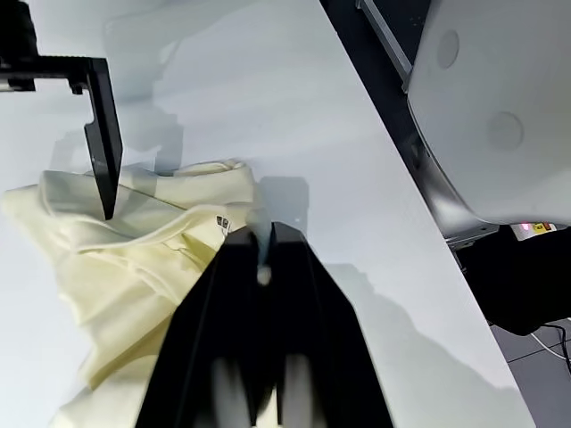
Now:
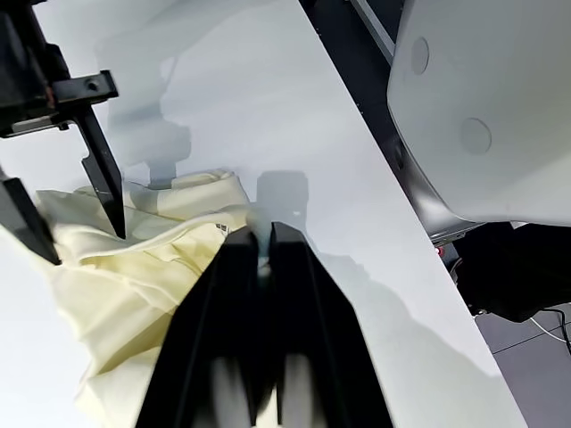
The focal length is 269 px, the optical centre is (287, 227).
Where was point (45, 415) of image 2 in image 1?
[36, 404]
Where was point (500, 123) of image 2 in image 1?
[533, 118]
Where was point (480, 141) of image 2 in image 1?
[510, 137]
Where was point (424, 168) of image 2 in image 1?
[444, 167]
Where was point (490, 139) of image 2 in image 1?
[521, 135]
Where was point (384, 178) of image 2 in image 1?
[400, 177]
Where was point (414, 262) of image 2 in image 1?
[429, 264]
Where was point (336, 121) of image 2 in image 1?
[352, 117]
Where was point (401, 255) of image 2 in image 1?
[416, 256]
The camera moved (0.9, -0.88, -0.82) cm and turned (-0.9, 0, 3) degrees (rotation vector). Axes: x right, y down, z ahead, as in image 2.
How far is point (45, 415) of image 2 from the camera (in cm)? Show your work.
Same point in image 1: (36, 404)
Lens distortion: small
With the camera's turn undone = (36, 404) rotated by (0.9, 0, -3) degrees = (48, 411)
Disparity in y = 411 − 415 = -4 px, too small to triangulate
Depth by eye ≈ 19.3 cm
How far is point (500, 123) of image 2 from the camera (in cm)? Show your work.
Same point in image 1: (533, 118)
Lens distortion: small
With the camera's turn undone = (533, 118) rotated by (0.9, 0, -3) degrees = (529, 100)
Disparity in x = 529 − 500 = 29 px
Pixels from centre = 529 − 287 = 242 px
Depth = (focal length × move right − pixels from centre × move ahead) / disparity = (269 × 0.9 − 242 × (-0.82)) / 29 = (242.1 − (-198.44)) / 29 = 440.54 / 29 = 15.2 cm
